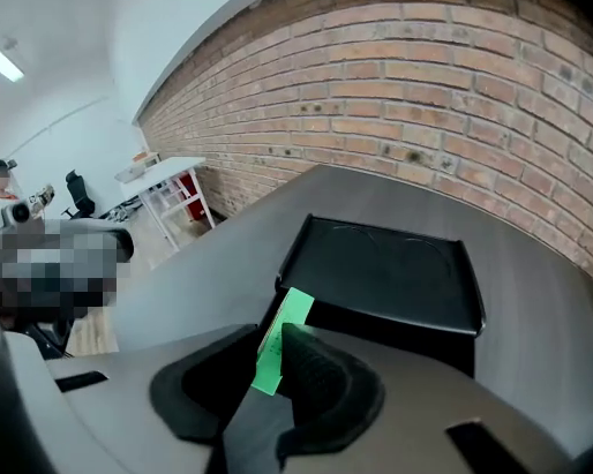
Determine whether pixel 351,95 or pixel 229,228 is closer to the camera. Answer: pixel 229,228
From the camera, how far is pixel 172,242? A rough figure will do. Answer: 1180 mm
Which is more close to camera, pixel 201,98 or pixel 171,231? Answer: pixel 201,98
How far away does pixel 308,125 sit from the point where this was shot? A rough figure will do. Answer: 612 mm
